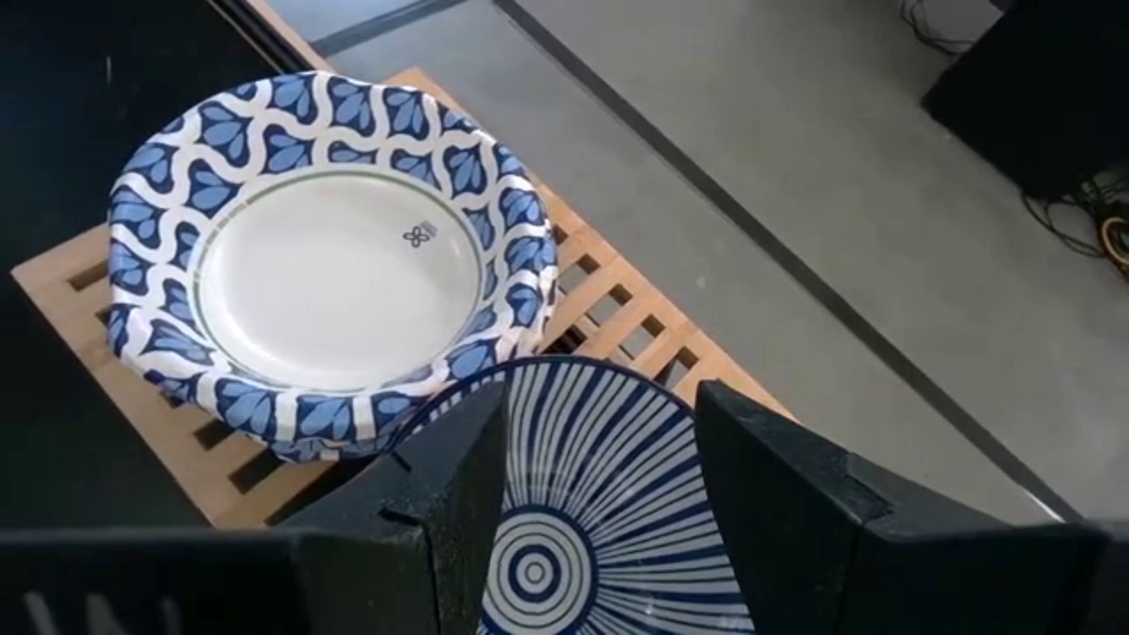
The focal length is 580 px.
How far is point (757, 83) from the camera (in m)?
2.074
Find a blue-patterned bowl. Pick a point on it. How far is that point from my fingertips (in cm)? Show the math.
Where the fingertips would meet: at (618, 412), depth ≈ 10.9 cm
Blue-patterned bowl: at (291, 138), depth ≈ 28.9 cm
Ahead = object depth - fingertip depth = 28.9 - 10.9 = 18.0 cm
Right of the fingertips ≈ -14.8 cm
Down from the fingertips ≈ -10.8 cm
Straight-line distance = √(ahead² + right² + down²) = √(18.0² + (-14.8)² + (-10.8)²) = 25.7 cm
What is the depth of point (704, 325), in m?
1.573
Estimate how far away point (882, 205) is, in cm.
192.0
